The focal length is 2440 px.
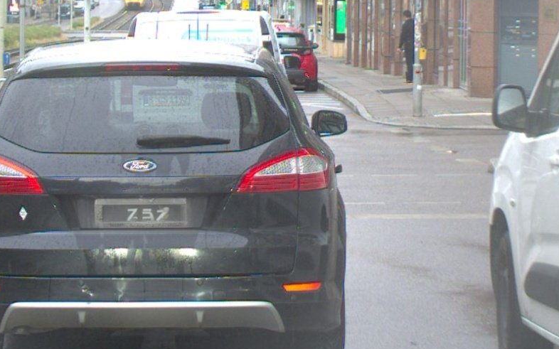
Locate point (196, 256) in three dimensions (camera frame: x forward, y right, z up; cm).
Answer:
(1000, -34, -33)

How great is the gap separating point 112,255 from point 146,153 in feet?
1.44

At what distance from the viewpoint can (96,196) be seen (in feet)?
32.8

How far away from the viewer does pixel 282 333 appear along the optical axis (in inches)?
397

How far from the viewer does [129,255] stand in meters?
10.0

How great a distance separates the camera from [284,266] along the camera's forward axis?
33.2 ft

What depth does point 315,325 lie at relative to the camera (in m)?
10.1

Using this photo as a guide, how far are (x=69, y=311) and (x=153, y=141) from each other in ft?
2.53

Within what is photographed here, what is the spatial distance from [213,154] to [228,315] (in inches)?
25.9

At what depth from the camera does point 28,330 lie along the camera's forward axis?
1007 cm

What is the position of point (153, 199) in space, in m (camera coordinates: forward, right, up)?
(10.00, -0.52, -0.10)

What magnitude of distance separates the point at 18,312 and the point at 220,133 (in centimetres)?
111

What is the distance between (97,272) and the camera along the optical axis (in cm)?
997

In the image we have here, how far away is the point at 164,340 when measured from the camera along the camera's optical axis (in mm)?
10018

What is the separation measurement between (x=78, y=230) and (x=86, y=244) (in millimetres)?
67

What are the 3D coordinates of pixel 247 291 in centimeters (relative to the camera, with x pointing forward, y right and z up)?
(1004, -13, -48)

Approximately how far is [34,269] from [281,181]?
3.55ft

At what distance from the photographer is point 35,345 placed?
10044mm
